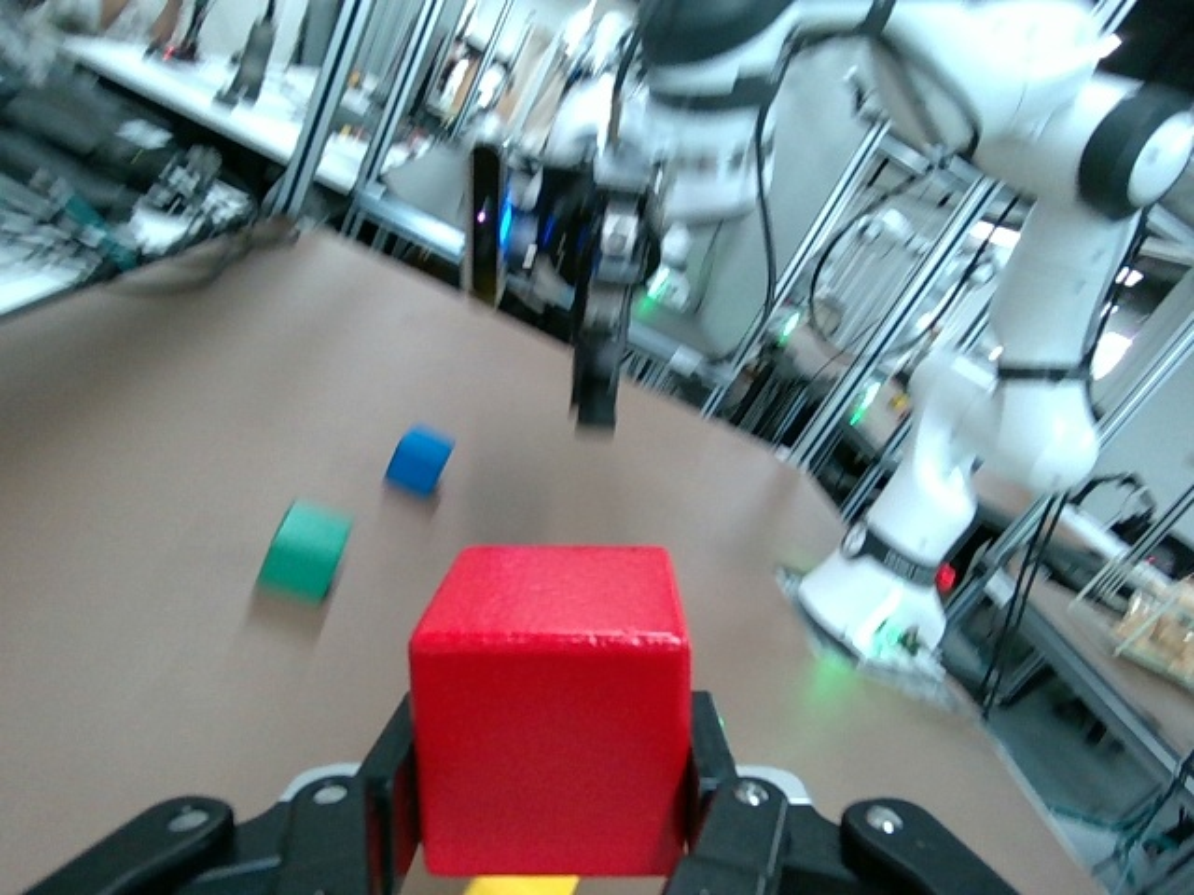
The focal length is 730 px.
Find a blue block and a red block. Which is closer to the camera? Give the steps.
Blue block: pixel (424, 448), depth ≈ 76.5 cm
Red block: pixel (549, 651), depth ≈ 12.4 cm
Comparison: 12.4 < 76.5
Closer: red block
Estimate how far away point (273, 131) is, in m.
2.105
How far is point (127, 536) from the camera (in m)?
0.529
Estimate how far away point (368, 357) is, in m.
1.017
